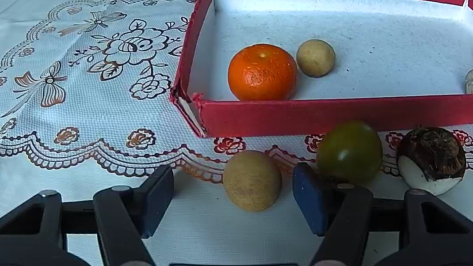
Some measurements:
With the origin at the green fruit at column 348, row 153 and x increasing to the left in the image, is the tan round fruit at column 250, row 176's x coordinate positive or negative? positive
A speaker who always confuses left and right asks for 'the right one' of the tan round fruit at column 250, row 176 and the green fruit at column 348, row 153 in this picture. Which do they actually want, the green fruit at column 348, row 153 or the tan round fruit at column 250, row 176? the tan round fruit
